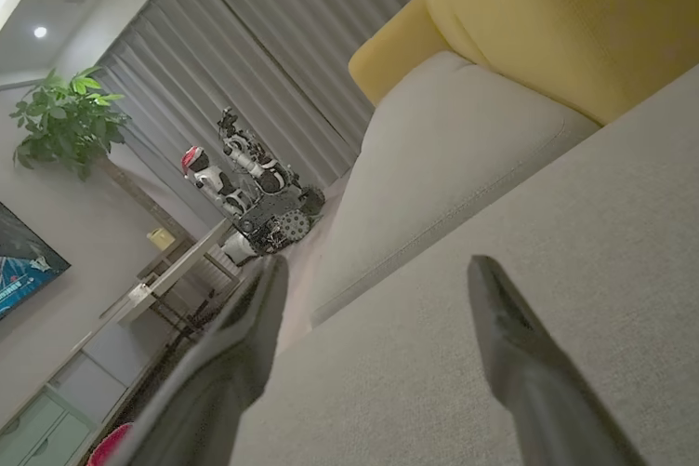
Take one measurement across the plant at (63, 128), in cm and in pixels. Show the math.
Actual span ≈ 71.9 cm
Edge pixels: (26, 167), (99, 92)
Apparent span = sqrt((99 - 26)^2 + (167 - 92)^2) = 105 px
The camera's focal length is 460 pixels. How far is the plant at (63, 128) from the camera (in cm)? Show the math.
Distance = focal length * actual span / apparent span = 460 * 71.9 / 105 = 315.0 cm
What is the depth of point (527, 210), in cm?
41.7
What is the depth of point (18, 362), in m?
2.323
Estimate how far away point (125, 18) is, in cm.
360.7
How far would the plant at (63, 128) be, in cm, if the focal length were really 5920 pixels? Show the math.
Distance = focal length * actual span / apparent span = 5920 * 71.9 / 105 = 4053.8 cm
